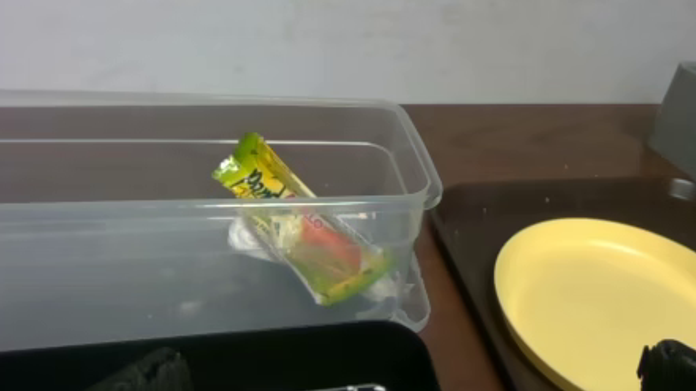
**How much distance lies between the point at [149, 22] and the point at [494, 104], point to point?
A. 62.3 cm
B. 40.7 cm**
B

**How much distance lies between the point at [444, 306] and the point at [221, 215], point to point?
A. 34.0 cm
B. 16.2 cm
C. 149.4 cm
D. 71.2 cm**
B

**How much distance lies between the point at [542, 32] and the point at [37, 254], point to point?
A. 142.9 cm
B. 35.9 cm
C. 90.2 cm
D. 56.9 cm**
D

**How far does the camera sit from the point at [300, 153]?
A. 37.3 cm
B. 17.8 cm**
A

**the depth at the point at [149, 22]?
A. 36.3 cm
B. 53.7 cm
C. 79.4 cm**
B

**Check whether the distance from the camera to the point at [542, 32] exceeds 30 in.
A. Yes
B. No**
B

